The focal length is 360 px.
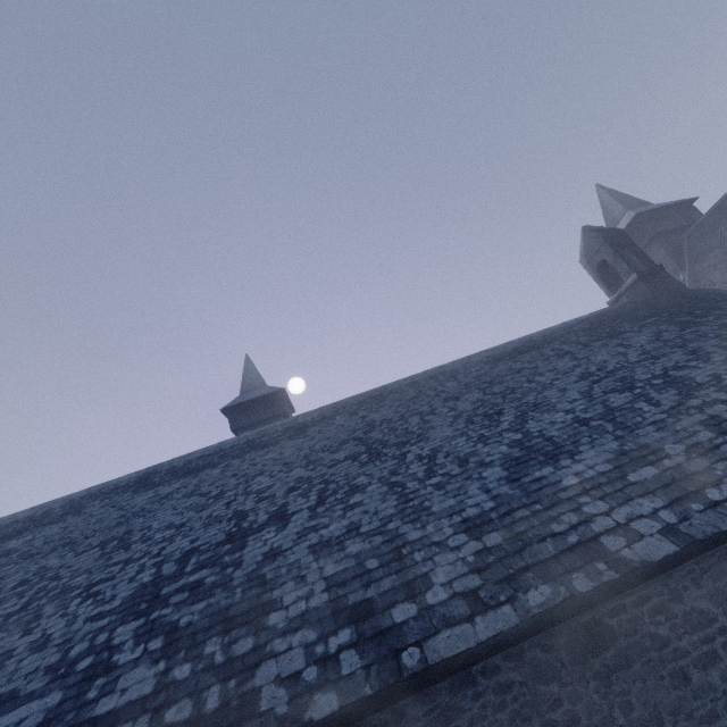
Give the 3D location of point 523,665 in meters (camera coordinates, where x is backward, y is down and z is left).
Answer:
(-4.54, 3.77, -1.99)

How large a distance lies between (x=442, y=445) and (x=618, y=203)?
81.5ft

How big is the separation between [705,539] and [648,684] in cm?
201

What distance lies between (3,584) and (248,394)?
1724 centimetres

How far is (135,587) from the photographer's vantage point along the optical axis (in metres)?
7.10

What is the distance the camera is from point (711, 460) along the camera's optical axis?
6215mm

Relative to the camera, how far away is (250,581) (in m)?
6.39

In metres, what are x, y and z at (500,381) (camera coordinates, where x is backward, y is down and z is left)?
(-11.18, 0.54, -4.21)

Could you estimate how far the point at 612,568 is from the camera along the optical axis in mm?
4934

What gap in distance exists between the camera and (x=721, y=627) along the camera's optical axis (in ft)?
15.4

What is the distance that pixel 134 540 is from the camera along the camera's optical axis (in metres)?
8.72

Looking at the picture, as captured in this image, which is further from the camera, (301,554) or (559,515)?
(301,554)

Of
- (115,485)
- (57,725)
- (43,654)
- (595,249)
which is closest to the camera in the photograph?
(57,725)

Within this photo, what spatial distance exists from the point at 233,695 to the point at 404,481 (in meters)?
4.42

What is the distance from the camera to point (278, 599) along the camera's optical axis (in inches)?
232

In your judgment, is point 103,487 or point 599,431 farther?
point 103,487

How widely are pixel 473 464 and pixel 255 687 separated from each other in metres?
5.25

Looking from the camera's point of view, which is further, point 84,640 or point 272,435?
point 272,435

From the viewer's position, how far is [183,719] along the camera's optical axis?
4598mm

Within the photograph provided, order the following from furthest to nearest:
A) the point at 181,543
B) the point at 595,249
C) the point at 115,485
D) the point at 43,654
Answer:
the point at 595,249 → the point at 115,485 → the point at 181,543 → the point at 43,654

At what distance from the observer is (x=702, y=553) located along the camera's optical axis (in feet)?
16.2

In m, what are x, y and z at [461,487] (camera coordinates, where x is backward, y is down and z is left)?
(-7.18, 2.46, -1.94)

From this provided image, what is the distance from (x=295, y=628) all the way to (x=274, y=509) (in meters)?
3.13
